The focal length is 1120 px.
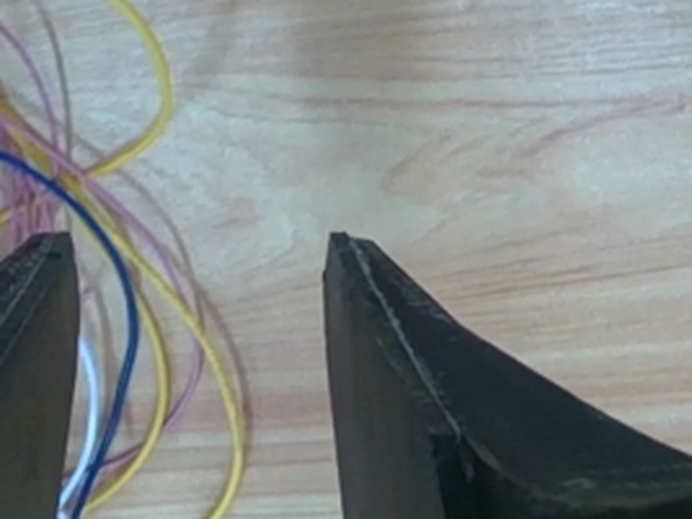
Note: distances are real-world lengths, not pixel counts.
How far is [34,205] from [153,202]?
2.6cm

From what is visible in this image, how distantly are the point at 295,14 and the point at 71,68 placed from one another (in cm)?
4.7

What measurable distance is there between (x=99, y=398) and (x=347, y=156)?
80mm

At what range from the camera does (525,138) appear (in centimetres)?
21.8

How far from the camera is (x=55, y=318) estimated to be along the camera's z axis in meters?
0.12

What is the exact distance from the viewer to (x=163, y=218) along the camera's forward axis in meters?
0.23

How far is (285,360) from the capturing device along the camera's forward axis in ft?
0.79

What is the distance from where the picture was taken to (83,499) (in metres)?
0.26

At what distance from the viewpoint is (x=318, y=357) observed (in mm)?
241

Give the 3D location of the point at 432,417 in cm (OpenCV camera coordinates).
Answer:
(0.6, 1.2, 8.9)

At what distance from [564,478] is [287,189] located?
0.507 feet

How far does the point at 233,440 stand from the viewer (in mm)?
248

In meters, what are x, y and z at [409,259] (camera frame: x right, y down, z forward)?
(0.012, -0.001, 0.230)

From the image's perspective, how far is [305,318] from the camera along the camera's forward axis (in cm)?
23.7

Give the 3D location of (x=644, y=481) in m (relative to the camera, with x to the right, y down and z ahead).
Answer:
(0.018, 0.013, 0.071)

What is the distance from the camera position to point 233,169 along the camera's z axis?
0.22 meters
